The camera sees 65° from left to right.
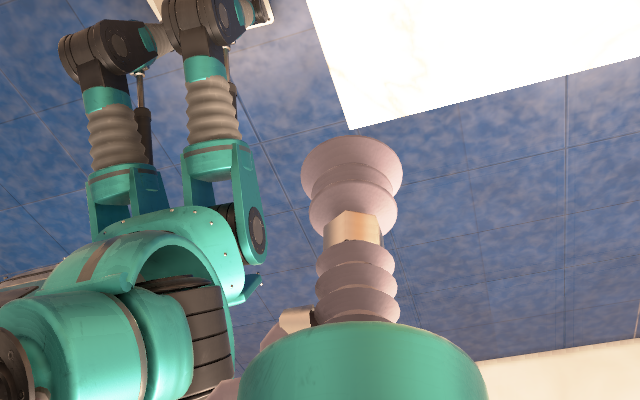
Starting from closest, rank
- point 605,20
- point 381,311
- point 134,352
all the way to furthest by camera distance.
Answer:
point 381,311 → point 134,352 → point 605,20

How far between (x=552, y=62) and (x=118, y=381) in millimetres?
421

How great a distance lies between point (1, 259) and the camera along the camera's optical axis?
196.4cm

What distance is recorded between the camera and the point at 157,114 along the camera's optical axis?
1.509 metres

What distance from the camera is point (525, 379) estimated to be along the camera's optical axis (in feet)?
7.539

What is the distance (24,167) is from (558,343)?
7.503 ft

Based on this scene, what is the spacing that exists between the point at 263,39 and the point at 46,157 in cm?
82.9

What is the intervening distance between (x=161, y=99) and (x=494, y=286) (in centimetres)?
144.4

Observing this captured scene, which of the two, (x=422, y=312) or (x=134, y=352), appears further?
(x=422, y=312)

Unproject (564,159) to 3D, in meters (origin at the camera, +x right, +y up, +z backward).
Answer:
(0.774, 0.128, -1.605)

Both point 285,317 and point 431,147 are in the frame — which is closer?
point 285,317

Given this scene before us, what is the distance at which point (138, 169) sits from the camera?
86.1 cm

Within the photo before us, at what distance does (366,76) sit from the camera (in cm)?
45.4

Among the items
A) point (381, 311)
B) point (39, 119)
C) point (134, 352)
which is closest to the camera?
point (381, 311)

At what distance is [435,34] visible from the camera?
42.7 centimetres

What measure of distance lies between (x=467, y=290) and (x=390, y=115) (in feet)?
5.663

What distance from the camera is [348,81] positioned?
18.02 inches

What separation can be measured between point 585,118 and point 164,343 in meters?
1.500

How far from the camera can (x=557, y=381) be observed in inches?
88.55

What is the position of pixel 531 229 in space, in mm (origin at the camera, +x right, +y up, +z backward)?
(759, -106, -1819)

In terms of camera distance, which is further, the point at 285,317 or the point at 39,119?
the point at 39,119

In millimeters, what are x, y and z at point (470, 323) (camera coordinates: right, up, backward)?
(658, -540, -2218)

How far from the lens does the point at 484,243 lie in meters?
1.872
